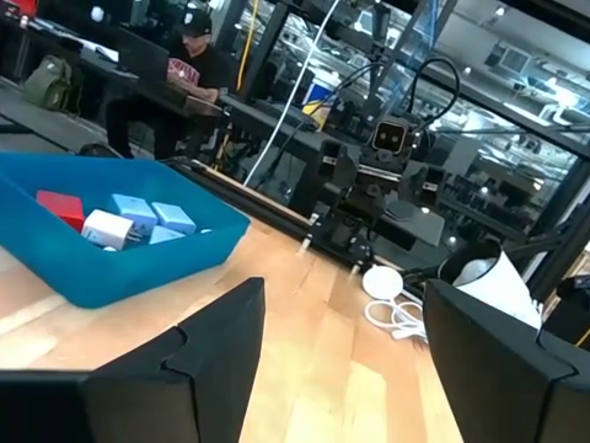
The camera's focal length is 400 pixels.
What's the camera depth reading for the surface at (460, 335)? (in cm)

8.3 centimeters

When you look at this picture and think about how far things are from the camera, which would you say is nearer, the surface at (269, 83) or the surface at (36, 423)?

the surface at (36, 423)

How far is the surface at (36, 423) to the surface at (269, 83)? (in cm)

147.6 centimeters

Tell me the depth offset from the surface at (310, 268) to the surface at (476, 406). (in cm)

-59.7 centimeters

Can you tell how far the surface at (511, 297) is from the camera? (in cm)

58.5 centimeters

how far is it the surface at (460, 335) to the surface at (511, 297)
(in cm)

58.7 centimeters

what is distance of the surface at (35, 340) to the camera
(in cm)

30.1 centimeters

